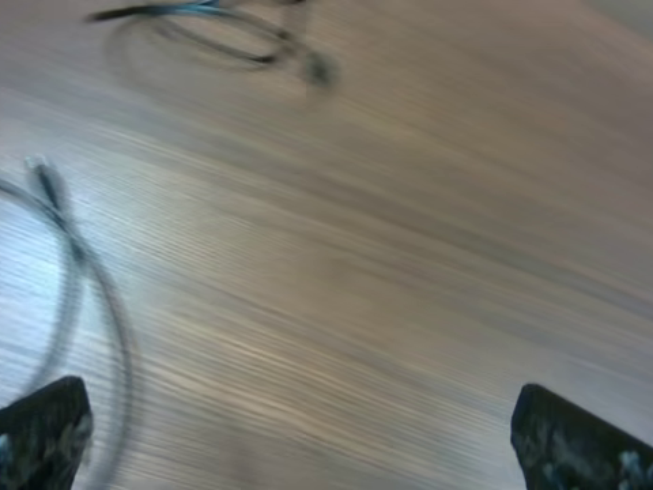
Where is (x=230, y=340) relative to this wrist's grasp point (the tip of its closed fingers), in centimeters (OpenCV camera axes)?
(-4.6, 1.7, 13.9)

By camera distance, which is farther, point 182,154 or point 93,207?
point 182,154

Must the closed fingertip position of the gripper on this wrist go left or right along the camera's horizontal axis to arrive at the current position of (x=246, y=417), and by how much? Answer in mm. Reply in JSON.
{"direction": "left", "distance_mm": 37}

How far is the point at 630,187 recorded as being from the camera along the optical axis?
13.40 inches

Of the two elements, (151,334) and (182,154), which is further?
(182,154)

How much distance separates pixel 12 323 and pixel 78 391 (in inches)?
6.17

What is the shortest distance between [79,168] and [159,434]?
146 millimetres

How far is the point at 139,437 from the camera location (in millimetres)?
212

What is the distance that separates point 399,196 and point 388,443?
0.479 feet

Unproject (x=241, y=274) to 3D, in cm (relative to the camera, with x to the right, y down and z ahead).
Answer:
(-4.7, 1.6, 24.4)

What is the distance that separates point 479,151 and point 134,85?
22.6 cm

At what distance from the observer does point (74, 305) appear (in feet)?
0.709

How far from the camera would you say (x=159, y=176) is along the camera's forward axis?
0.796ft

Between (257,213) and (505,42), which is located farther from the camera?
(505,42)

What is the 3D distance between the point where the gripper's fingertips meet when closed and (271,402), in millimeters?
149

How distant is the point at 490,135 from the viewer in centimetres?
31.4

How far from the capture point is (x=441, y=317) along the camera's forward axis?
10.73 inches

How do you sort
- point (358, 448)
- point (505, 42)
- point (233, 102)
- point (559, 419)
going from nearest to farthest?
point (559, 419) < point (358, 448) < point (233, 102) < point (505, 42)

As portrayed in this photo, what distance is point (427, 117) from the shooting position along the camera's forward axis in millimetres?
302

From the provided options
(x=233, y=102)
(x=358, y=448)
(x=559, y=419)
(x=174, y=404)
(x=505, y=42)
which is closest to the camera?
(x=559, y=419)

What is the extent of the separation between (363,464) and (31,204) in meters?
0.224

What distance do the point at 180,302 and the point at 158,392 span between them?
0.152ft

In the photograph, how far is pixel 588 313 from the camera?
0.998 feet

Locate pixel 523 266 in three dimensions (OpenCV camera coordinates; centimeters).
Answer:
(13.0, 1.4, 29.8)

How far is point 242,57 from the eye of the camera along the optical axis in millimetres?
273

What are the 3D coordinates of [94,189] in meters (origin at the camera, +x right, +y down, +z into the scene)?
(-0.125, -0.030, 0.231)

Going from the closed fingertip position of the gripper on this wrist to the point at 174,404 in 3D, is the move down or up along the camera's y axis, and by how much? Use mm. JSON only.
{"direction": "down", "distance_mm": 47}
